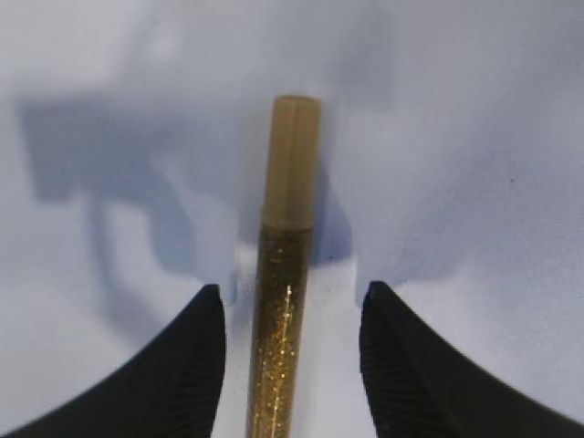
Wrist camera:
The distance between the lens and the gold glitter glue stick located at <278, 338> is 12 centimeters.
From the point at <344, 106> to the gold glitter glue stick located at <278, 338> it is 7 centimeters.
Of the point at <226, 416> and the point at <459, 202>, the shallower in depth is the point at <459, 202>.
